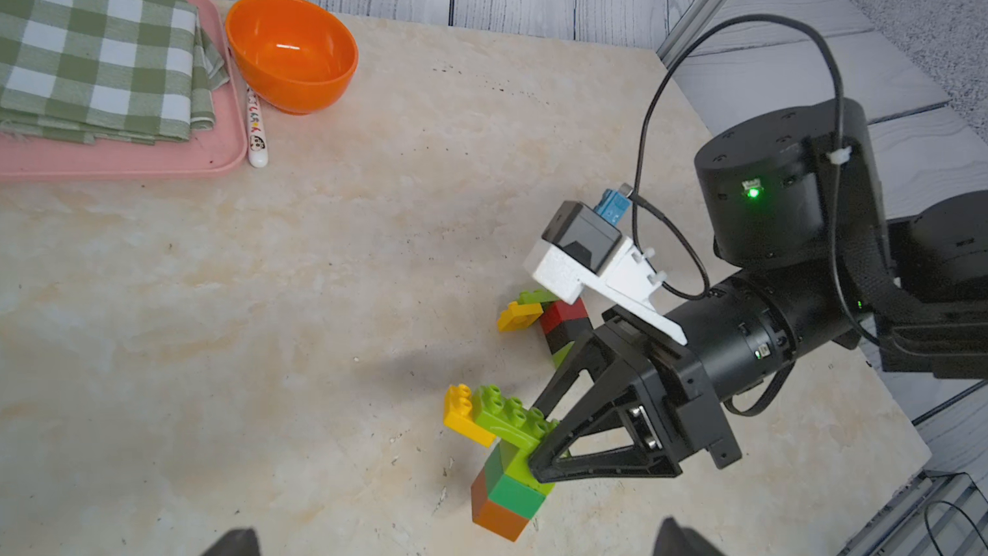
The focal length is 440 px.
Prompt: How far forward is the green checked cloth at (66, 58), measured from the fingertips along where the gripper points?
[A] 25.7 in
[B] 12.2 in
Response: [B]

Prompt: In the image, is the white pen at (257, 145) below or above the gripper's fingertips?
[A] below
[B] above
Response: [B]

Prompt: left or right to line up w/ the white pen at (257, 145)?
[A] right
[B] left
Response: [B]

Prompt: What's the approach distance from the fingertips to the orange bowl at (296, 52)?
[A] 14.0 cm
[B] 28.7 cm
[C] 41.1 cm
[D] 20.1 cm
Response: [C]

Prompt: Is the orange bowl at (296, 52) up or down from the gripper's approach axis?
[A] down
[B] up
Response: [B]

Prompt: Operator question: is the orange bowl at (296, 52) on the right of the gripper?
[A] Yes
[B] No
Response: [B]

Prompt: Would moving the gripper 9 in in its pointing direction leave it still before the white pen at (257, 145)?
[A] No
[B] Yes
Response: [B]

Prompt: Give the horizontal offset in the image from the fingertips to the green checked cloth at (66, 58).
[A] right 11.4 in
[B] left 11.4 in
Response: [B]

